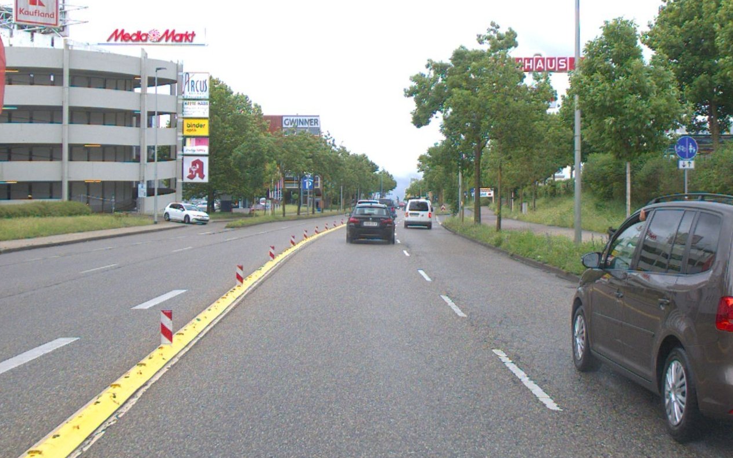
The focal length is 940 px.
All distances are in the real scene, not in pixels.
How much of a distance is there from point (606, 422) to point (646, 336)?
677 mm

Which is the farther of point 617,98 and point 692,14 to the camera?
point 692,14

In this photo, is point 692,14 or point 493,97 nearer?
point 493,97

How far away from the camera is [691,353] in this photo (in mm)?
6226

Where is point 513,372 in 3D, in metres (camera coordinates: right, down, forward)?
(1.36, 1.27, 8.73)

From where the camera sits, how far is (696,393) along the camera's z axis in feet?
19.9

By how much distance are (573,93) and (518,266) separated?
245 inches

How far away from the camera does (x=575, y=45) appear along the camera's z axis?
25022 mm

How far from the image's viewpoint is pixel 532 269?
23.7 m

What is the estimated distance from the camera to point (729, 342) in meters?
5.67

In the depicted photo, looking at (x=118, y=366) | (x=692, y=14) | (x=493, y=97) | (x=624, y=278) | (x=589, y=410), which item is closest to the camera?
(x=589, y=410)

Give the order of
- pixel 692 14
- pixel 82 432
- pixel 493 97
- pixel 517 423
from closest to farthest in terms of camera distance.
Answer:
pixel 82 432
pixel 517 423
pixel 493 97
pixel 692 14

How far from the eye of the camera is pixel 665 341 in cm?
677

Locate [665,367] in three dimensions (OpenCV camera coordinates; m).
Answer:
(2.13, 0.94, 6.71)

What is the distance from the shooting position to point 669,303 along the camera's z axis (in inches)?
259

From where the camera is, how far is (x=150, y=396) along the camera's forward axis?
744cm

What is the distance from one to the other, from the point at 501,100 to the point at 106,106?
156 feet

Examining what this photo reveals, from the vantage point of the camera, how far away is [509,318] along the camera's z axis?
1299 cm

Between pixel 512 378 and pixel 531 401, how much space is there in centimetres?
96

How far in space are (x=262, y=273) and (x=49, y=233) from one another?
27.0m

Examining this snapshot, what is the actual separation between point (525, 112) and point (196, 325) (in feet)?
100

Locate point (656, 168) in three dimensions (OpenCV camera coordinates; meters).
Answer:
(14.55, -2.93, 47.02)

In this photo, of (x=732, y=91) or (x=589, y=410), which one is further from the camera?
(x=732, y=91)
